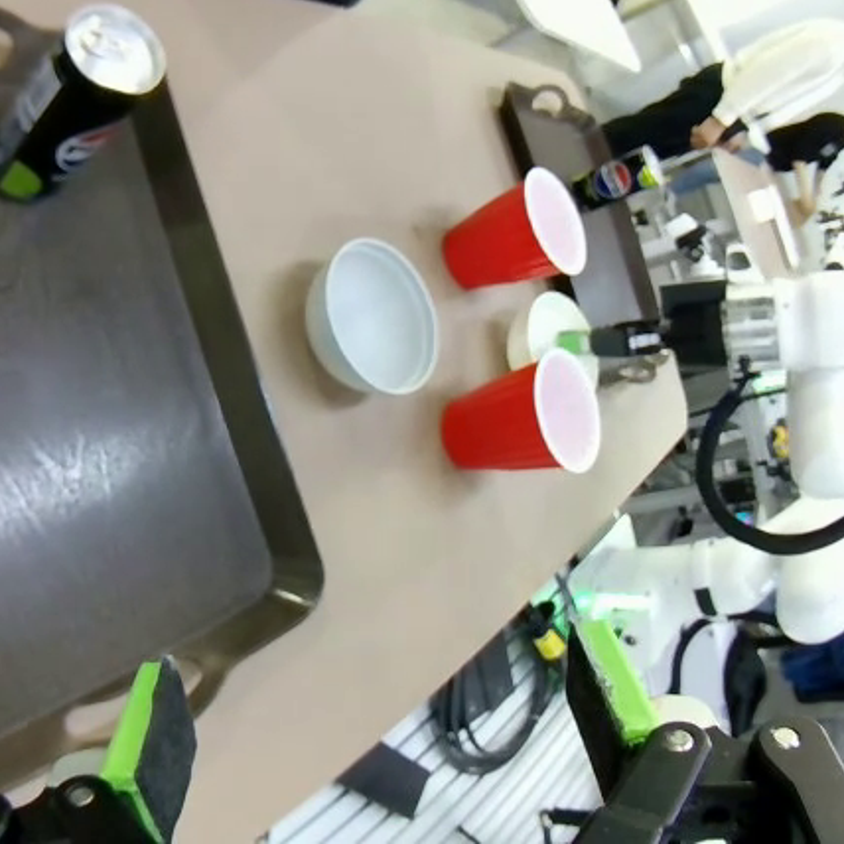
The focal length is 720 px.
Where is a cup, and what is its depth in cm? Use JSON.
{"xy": [525, 233], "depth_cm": 56.7}
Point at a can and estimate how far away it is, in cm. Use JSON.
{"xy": [103, 64], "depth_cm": 29.8}
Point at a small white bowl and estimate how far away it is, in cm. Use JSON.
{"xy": [371, 312], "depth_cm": 55.6}
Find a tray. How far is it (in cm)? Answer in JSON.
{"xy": [24, 460], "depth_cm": 36.2}
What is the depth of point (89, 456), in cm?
39.0
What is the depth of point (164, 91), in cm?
43.7
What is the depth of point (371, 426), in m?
0.554
